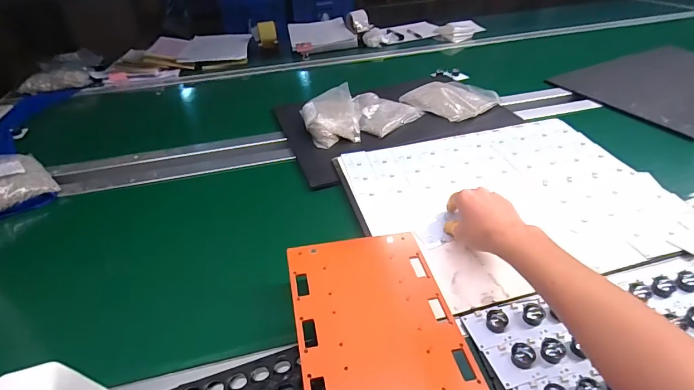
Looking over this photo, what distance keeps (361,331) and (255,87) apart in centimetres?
99.4

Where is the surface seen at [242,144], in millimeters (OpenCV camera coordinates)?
(-224, -108, 809)

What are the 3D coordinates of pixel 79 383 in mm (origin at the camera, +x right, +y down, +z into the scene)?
(-219, 155, 311)

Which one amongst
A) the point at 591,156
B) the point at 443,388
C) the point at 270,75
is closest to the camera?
the point at 443,388

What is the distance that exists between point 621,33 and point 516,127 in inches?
33.52

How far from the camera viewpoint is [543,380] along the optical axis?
378mm

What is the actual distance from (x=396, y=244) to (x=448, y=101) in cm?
48.4

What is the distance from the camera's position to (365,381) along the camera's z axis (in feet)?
1.115

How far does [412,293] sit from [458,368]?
0.293ft

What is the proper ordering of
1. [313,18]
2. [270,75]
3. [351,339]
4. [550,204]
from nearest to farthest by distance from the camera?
[351,339]
[550,204]
[270,75]
[313,18]

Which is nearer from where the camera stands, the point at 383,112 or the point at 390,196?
the point at 390,196

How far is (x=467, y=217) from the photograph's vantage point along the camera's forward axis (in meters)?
0.467

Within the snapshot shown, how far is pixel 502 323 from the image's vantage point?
0.423 metres

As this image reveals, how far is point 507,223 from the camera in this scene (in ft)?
1.401

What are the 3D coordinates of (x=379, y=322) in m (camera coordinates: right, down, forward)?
(0.033, 0.130, 0.387)

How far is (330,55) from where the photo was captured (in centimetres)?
124.8

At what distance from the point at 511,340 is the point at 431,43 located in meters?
1.137

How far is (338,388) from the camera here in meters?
0.334

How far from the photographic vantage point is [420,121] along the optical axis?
807mm

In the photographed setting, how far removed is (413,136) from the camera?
767mm

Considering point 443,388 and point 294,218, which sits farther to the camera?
point 294,218

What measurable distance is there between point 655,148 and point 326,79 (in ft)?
3.021
